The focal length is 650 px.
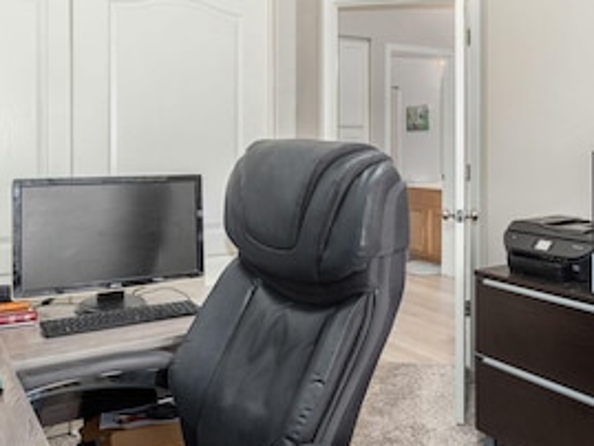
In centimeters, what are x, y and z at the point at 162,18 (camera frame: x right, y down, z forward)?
(-61, -94, 296)

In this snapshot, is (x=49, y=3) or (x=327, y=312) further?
(x=49, y=3)

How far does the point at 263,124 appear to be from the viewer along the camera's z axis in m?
3.28

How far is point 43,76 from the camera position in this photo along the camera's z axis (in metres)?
2.73

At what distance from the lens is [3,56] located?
2.64 m

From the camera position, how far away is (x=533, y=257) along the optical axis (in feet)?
8.28

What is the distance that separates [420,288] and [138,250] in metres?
3.61

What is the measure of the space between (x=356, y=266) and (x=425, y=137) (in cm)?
550

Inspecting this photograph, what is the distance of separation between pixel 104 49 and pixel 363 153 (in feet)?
6.23

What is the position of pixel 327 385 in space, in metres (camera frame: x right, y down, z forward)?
(0.06, 0.30, 1.30)

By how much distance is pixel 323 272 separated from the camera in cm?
134

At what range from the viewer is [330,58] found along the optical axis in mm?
3648

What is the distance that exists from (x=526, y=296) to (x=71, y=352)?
1.62 meters

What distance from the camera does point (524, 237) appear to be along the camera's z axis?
2574 millimetres

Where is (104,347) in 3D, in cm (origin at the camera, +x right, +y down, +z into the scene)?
(-50, 32, 185)

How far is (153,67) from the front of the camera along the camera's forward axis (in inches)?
117

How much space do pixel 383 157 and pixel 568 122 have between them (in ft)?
6.11

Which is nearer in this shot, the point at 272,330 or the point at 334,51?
the point at 272,330

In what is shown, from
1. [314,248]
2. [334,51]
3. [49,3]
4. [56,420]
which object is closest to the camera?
[314,248]

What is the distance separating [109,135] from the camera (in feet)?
9.52

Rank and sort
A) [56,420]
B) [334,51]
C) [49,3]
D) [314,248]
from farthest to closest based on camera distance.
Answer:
[334,51]
[49,3]
[56,420]
[314,248]

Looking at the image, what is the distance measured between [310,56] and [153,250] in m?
1.68

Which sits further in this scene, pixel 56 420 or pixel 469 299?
pixel 469 299
